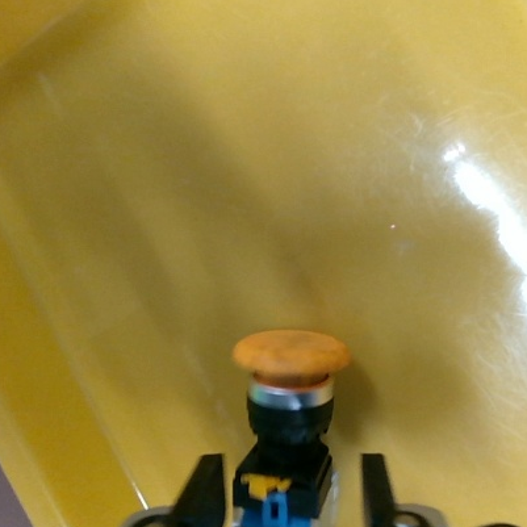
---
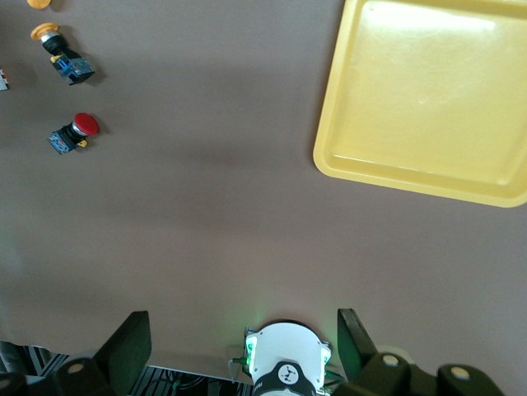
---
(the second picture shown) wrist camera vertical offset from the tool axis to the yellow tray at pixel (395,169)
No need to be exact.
up: 7 cm
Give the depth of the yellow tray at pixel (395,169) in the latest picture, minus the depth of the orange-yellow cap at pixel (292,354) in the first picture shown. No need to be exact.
33 cm
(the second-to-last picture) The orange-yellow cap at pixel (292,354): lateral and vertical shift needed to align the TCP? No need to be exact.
right: 0 cm, then up: 4 cm
